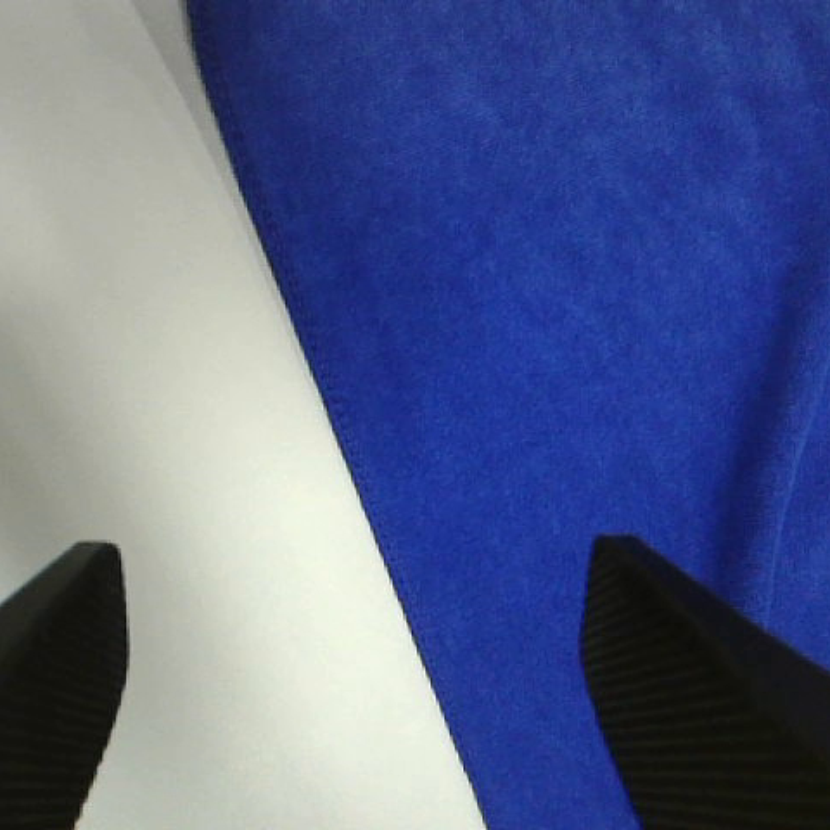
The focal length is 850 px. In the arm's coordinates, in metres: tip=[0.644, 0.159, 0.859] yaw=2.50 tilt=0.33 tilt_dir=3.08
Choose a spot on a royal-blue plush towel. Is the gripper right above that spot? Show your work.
Royal-blue plush towel: pixel (588, 242)
Spot straight below the gripper: (220, 406)
Error right in the picture ≈ 0.115 m
Error up in the picture ≈ 0.047 m
Picture right, in the arm's axes = (cos(yaw), sin(yaw)) = (cos(2.50), sin(2.50)) = (-0.801, 0.598)
Picture up, in the arm's axes = (-sin(yaw), cos(yaw)) = (-0.598, -0.801)
Move = error right × picture right + error up × picture up = 0.115 × (-0.801, 0.598) + 0.047 × (-0.598, -0.801) = (-0.120, 0.031) m
Target = tip + move = (0.644, 0.159) + (-0.120, 0.031) = (0.524, 0.190) m
Length of the move = √((-0.120)² + 0.031²) = 0.124 m
Lined up (within 0.02 m)? 0.124 ≥ 0.02, so no
